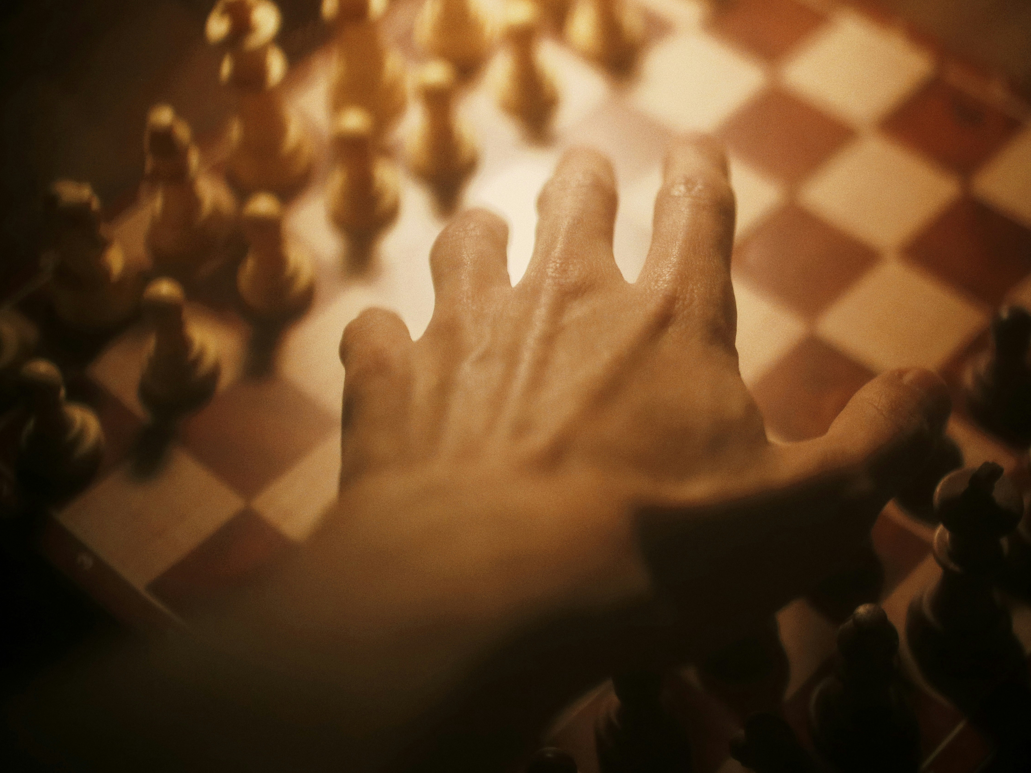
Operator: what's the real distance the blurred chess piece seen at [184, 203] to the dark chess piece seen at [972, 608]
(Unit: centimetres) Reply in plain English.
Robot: I get 24.8 centimetres.
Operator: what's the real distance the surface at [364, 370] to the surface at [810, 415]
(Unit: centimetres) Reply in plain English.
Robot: I get 12.9 centimetres.
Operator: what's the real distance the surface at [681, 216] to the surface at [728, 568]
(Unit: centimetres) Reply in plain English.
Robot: I get 9.6 centimetres.
